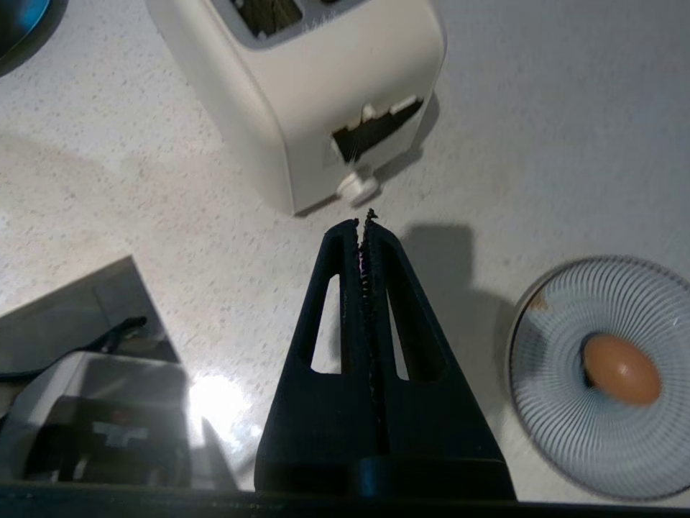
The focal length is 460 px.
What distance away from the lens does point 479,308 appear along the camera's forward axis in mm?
399

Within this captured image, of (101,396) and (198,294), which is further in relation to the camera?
(101,396)

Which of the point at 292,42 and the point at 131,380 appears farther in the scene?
the point at 131,380

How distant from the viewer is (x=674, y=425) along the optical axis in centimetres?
38.2

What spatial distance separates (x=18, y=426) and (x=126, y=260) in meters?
0.738

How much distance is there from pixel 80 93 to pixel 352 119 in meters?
0.278

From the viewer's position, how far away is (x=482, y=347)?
39.3 cm

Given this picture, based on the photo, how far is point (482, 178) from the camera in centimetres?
42.0

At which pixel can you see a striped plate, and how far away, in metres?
[678,316], 0.392 metres

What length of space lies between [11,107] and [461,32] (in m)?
0.411

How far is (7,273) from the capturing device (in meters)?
0.360

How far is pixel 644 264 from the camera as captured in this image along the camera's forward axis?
390mm

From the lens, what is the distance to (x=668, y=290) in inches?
15.47

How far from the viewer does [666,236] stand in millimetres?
428

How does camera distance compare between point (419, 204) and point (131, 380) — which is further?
point (131, 380)

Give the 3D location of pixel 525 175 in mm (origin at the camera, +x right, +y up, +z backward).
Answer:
(161, 75, -425)

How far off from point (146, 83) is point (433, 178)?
0.877ft

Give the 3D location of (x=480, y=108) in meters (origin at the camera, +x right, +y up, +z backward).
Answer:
(0.123, 0.137, -0.432)
